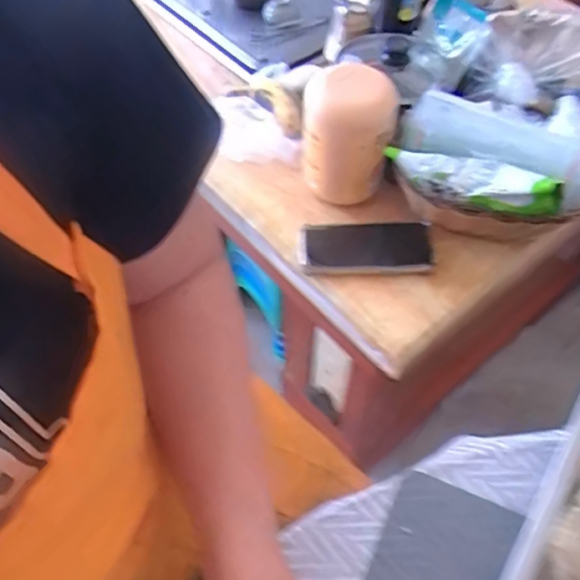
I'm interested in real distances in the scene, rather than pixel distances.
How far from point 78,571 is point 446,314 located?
19.46 inches

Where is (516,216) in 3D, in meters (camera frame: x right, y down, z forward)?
(0.253, -0.082, 0.638)

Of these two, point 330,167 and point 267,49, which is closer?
point 330,167

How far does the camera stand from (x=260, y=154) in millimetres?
843

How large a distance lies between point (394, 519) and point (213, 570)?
0.586 ft

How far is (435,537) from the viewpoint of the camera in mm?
407

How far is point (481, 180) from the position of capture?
60.9 cm

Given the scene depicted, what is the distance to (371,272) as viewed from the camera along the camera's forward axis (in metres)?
0.710

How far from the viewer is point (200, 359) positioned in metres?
0.337

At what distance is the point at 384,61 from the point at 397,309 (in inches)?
14.07

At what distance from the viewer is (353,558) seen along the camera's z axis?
400mm

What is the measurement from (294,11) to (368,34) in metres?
0.265

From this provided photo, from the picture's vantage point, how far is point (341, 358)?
2.892ft

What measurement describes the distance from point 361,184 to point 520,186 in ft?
0.665

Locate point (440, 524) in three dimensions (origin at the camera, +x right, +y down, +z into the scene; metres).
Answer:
(0.108, 0.169, 0.412)

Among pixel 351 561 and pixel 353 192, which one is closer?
pixel 351 561

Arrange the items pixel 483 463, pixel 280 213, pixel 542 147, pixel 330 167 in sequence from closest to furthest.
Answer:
pixel 483 463 → pixel 542 147 → pixel 330 167 → pixel 280 213

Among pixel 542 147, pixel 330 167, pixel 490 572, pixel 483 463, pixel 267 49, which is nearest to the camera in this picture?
pixel 490 572

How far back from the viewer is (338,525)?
41.5cm

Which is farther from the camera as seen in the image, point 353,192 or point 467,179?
point 353,192

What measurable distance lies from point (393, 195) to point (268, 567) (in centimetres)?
56.2

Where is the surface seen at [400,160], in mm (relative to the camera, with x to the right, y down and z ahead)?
(124, -146, 640)

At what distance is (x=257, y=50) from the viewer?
3.312ft
